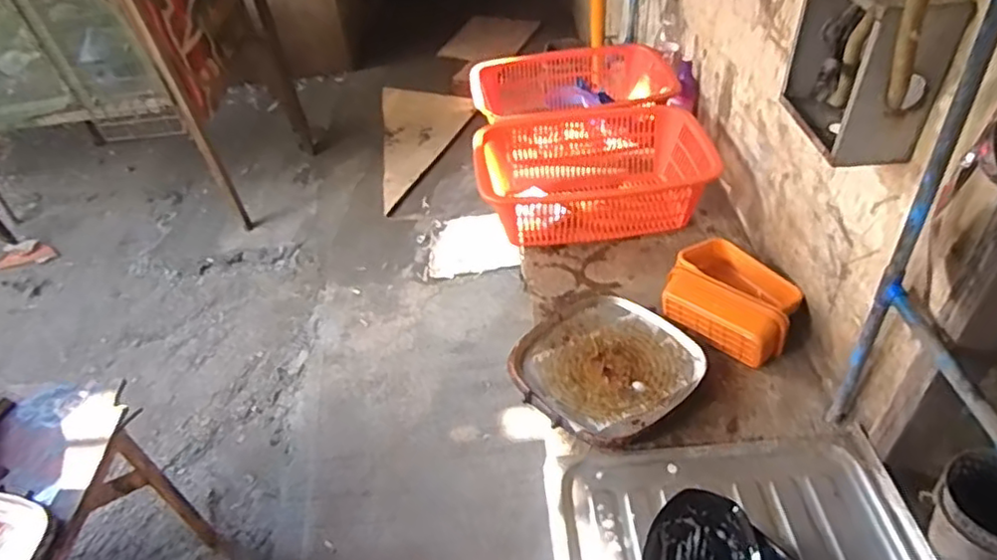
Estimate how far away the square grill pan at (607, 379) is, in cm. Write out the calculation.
Edge pixels: (543, 321), (664, 418)
True size: about 28.0 cm
Size in pixels = sqrt((664 - 543)^2 + (418 - 321)^2) = 155 px
Focal length: about 640 px
Depth = focal length * true size / size in pixels = 640 * 28.0 / 155 = 115.6 cm
